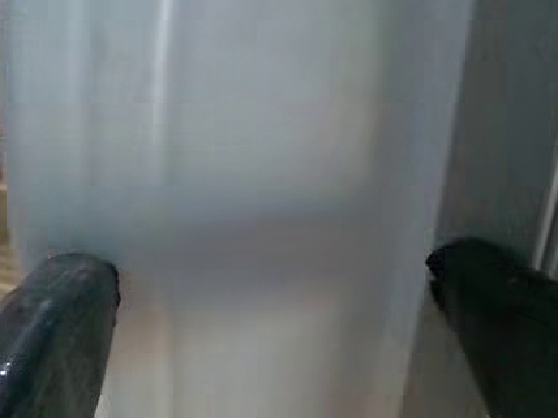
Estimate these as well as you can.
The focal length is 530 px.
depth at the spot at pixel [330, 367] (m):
0.113
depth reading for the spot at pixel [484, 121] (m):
0.094
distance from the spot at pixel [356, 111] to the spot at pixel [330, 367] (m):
0.055
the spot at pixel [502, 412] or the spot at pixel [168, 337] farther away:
spot at pixel [168, 337]
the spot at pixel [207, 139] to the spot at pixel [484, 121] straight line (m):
0.048
